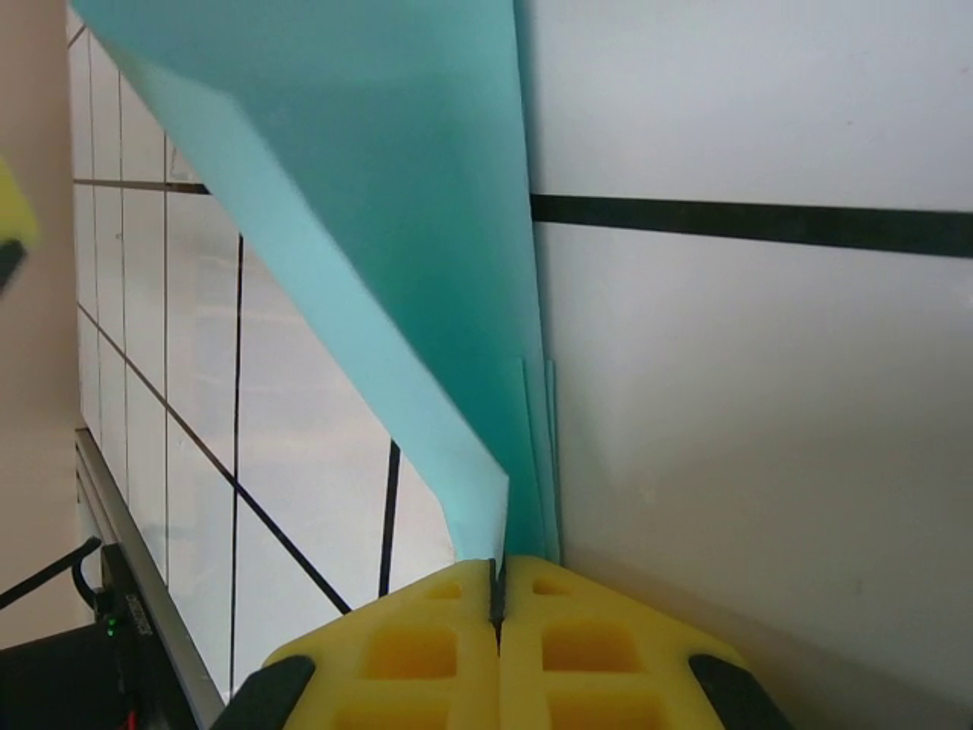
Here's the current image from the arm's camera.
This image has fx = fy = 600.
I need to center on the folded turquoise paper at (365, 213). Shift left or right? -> I'm going with left.
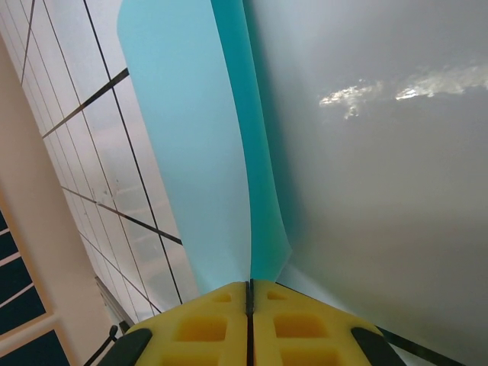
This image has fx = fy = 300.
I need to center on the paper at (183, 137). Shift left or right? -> I'm going with left.
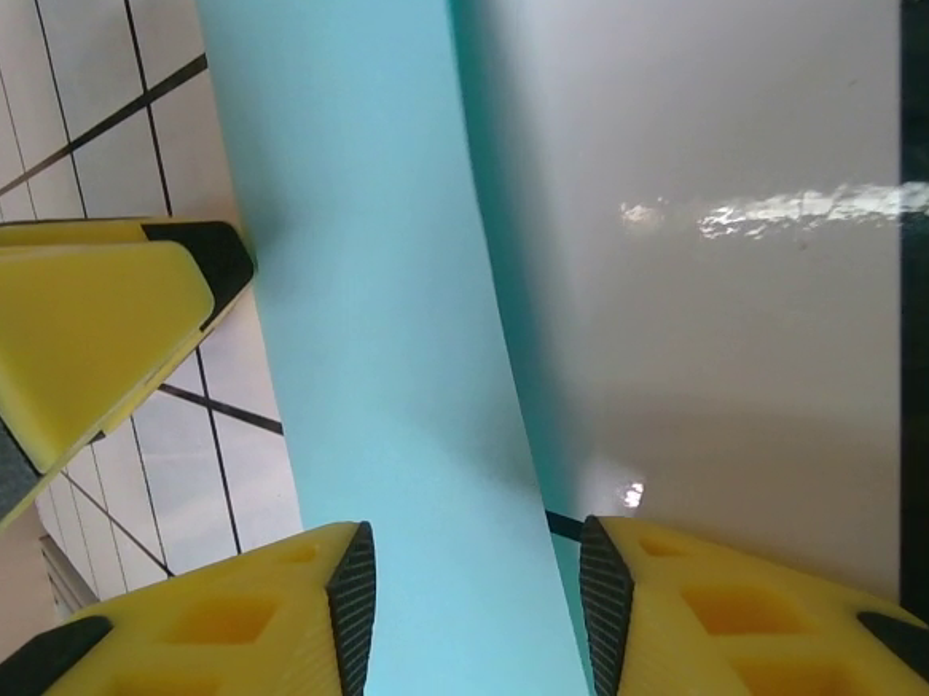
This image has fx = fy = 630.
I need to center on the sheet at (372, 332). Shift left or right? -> I'm going with left.
